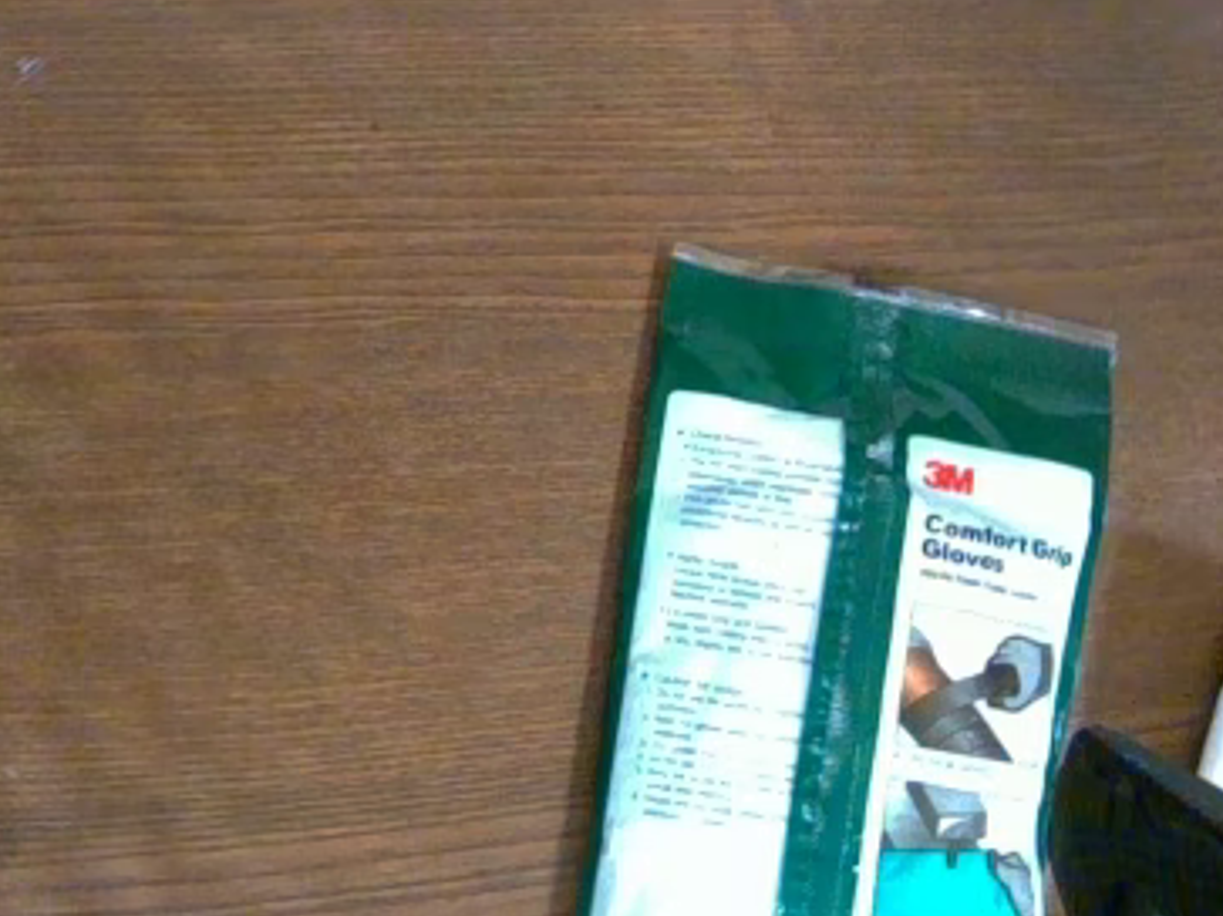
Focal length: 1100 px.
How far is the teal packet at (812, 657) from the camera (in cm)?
31.7
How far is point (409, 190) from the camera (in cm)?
32.9
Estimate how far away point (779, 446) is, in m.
0.315
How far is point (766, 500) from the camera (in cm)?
31.2
